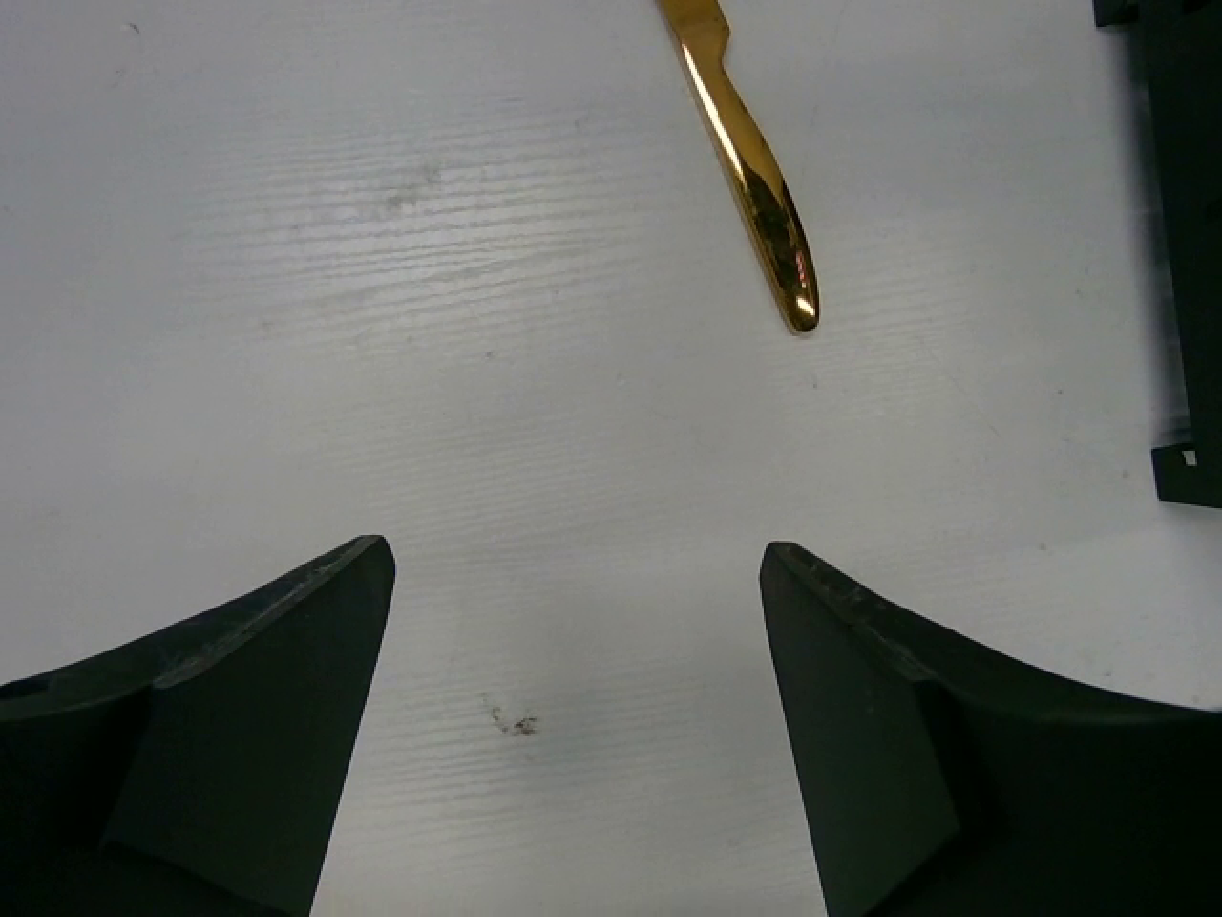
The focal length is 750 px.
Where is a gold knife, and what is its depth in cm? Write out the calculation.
Position in the image: (755, 182)
Opposite edges: (724, 169), (772, 151)
Span in pixels = √((772 − 724)² + (169 − 151)²) = 51 px
Physical span ≈ 1.7 cm
Depth = focal length × physical span ÷ span in pixels = 750 × 1.7 ÷ 51 = 25.0 cm
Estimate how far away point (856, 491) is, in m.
0.260
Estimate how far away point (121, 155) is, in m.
0.245
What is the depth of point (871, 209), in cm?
25.5
